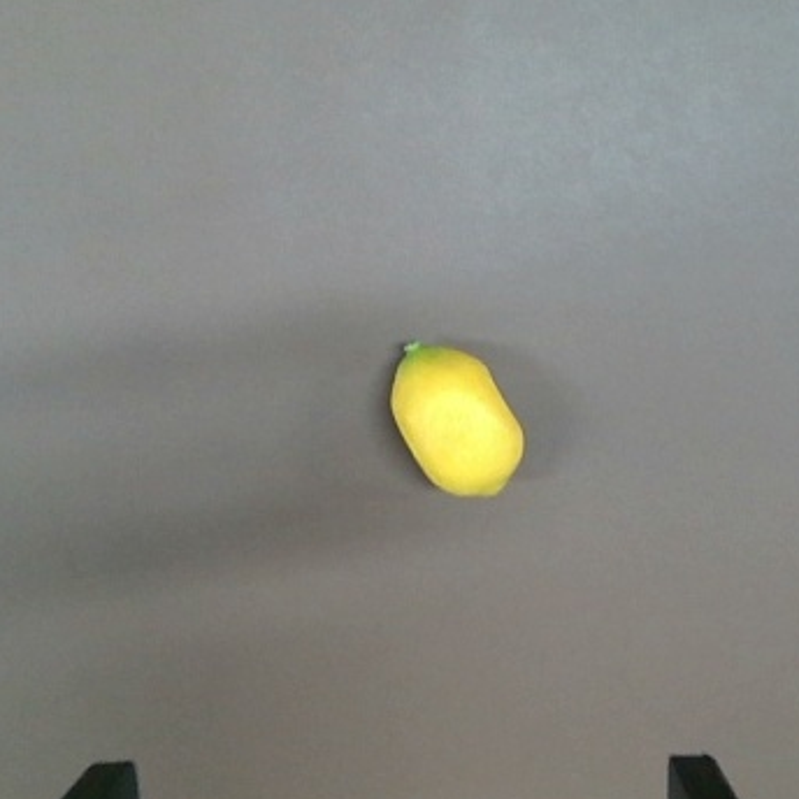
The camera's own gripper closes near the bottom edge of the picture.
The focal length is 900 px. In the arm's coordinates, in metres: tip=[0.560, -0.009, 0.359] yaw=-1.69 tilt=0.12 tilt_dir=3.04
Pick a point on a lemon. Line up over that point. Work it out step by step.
Lemon: at (456, 426)
Where the gripper would land: (436, 418)
Gap right in the picture: about 0.010 m
Gap up in the picture: about -0.004 m
Picture right, in the arm's axes = (cos(yaw), sin(yaw)) = (cos(-1.69), sin(-1.69)) = (-0.119, -0.993)
Picture up, in the arm's axes = (-sin(yaw), cos(yaw)) = (0.993, -0.119)
Move = gap right * picture right + gap up * picture up = 0.010 * (-0.119, -0.993) + (-0.004) * (0.993, -0.119) = (-0.005, -0.009) m
Goal = tip + move = (0.560, -0.009) + (-0.005, -0.009) = (0.555, -0.018) m
Length of the move = sqrt((-0.005)^2 + (-0.009)^2) = 0.010 m
Lined up before moving (within 0.02 m)? 0.010 < 0.02, so yes
